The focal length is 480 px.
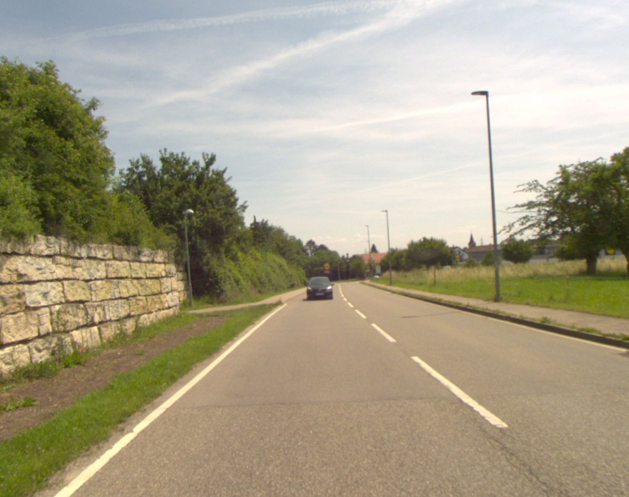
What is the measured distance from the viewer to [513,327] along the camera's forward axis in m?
13.3

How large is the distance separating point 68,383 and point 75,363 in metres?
1.16

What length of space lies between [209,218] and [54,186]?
630 inches

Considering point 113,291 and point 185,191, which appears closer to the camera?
point 113,291

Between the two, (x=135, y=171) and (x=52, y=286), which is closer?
(x=52, y=286)

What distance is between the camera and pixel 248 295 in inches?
1252

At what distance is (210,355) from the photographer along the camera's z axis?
31.8 feet

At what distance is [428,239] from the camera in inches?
3027

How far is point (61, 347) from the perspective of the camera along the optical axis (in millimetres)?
9188

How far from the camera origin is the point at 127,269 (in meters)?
13.3

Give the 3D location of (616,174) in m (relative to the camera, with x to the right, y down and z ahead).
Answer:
(15.65, -3.77, 25.84)

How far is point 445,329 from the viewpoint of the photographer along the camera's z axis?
13777 mm

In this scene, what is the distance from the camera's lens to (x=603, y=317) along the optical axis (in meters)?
12.4

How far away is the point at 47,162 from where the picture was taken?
10457 millimetres

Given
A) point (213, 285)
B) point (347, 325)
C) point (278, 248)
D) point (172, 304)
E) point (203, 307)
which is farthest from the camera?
point (278, 248)

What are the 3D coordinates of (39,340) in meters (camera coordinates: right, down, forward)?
(-5.17, 1.73, 8.67)

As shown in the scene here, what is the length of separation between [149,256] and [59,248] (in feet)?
16.8

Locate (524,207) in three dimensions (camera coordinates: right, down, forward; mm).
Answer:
(14553, -2742, 34305)

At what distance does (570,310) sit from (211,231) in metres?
18.6

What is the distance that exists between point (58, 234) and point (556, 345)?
36.4 feet

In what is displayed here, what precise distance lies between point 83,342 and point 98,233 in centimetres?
300

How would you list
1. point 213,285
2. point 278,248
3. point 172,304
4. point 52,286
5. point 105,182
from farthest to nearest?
point 278,248 > point 213,285 > point 172,304 > point 105,182 > point 52,286

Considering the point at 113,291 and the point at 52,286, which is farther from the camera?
the point at 113,291
